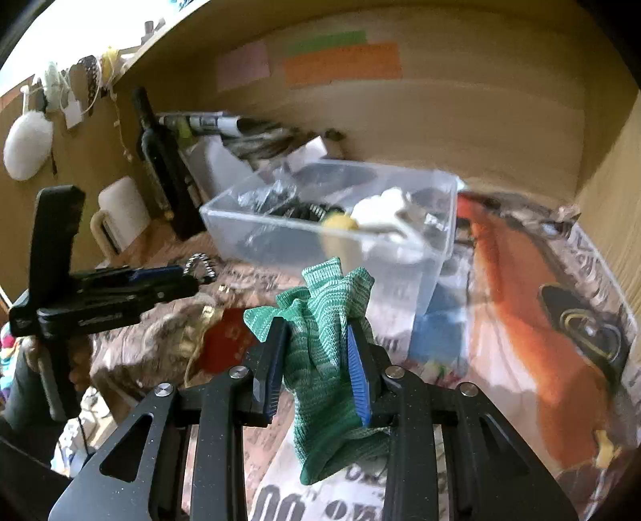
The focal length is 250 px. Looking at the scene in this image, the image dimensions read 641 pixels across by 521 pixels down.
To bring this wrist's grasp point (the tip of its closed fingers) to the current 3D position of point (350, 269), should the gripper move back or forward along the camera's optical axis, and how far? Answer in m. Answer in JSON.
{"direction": "forward", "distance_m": 0.080}

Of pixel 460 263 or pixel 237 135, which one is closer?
pixel 460 263

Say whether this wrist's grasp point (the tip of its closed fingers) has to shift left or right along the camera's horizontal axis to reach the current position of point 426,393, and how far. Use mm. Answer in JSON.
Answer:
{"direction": "right", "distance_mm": 33}

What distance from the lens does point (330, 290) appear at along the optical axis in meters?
0.127

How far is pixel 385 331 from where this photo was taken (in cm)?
19.4

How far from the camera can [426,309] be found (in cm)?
19.5

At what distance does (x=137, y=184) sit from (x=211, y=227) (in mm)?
278

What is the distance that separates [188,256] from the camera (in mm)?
339

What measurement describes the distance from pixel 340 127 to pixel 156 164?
31.5cm

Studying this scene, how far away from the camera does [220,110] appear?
452mm

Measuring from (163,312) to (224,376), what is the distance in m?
0.225

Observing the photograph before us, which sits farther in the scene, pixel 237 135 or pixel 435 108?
pixel 237 135

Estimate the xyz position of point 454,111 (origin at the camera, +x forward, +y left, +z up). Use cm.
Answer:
(27.3, -20.9, 23.1)

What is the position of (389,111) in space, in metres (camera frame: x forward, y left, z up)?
(0.325, -0.118, 0.245)

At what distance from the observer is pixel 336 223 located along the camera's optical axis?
20.5 centimetres

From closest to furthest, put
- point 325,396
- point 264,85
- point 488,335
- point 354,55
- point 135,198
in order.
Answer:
point 325,396 < point 488,335 < point 354,55 < point 135,198 < point 264,85

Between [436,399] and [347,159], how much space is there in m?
0.423

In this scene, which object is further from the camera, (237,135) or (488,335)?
(237,135)

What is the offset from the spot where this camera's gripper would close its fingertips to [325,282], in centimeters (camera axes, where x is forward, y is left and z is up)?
(0.4, -0.5, 2.7)

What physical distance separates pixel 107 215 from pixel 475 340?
0.531 metres

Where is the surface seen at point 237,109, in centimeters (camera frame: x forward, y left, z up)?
(43.6, 16.5, 33.6)

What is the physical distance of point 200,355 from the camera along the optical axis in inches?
7.26

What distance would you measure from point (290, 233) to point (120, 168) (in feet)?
1.346

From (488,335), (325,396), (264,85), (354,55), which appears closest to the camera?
(325,396)

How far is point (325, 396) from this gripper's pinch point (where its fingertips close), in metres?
0.045

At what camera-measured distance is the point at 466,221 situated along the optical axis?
0.299 m

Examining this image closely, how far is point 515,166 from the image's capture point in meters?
0.268
